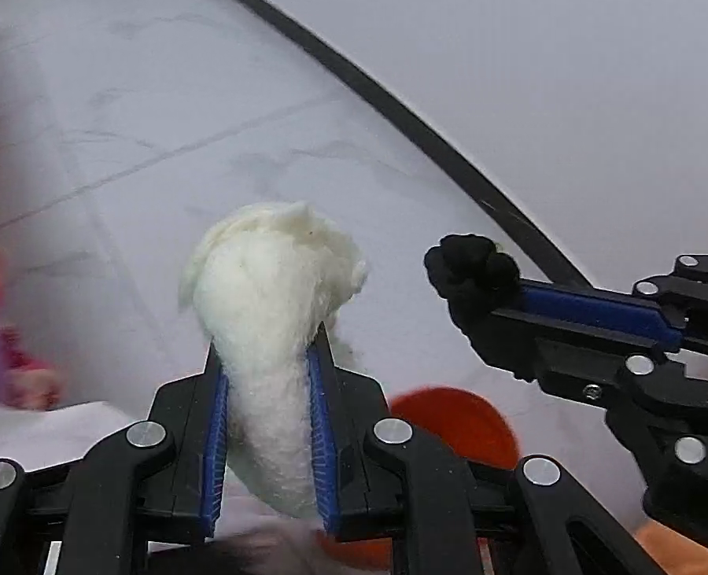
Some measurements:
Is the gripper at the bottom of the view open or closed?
Partly closed, gripping something

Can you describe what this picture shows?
Black robotic gripper jaws with blue pads hold a soft, fluffy cream-colored item above a pale, marble-look tiled floor. Another black and blue gripper reaches in from the right, with something dark and lumpy at its tip. A round orange object sits below, and a dark strip runs along the base of a plain pale wall.

Which of the two, pixel (212, 196) or the point near (467, 267), is further from the camera?
pixel (212, 196)

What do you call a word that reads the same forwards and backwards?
It's called a palindrome, like "level".

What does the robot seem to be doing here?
It seems to be picking up or moving a soft, fluffy item with its gripper.

